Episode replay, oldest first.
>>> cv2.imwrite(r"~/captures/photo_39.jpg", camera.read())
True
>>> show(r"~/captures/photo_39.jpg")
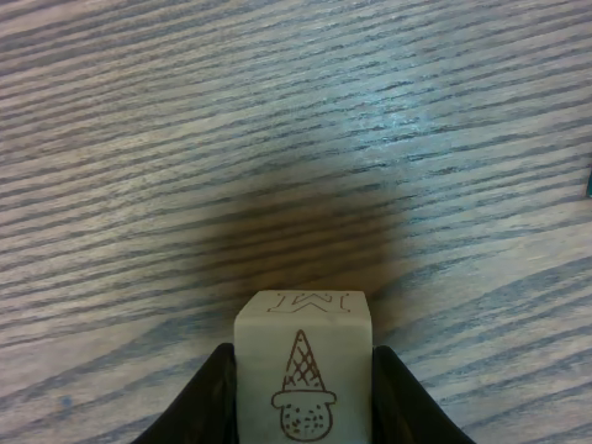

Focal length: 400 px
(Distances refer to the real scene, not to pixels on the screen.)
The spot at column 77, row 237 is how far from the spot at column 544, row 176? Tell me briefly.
It comes to 13.6 cm.
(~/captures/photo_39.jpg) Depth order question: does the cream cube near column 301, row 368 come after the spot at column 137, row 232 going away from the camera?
Nope
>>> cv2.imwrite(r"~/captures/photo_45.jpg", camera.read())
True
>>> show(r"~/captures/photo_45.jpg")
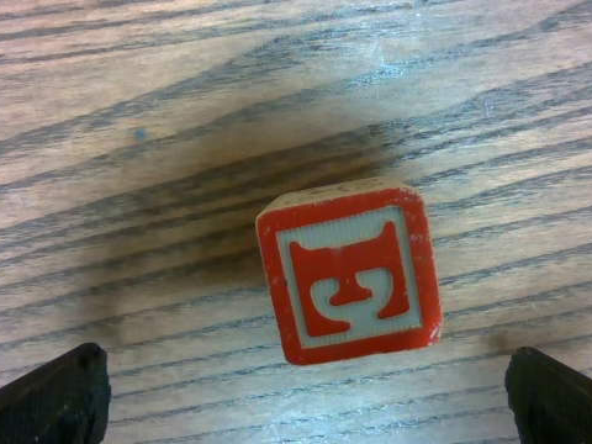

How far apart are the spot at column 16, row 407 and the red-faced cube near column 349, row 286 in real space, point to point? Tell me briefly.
About 5.9 cm, straight-line.
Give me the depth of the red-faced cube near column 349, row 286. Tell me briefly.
Roughly 7.1 cm from the viewpoint.
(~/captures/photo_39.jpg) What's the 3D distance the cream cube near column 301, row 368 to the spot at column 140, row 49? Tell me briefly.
That's roughly 9.9 cm.
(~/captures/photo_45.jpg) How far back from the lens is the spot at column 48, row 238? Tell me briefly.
About 10.7 cm.
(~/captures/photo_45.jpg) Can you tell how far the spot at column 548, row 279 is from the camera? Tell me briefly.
Around 9.9 cm.
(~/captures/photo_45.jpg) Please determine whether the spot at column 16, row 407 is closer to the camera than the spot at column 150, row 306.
Yep
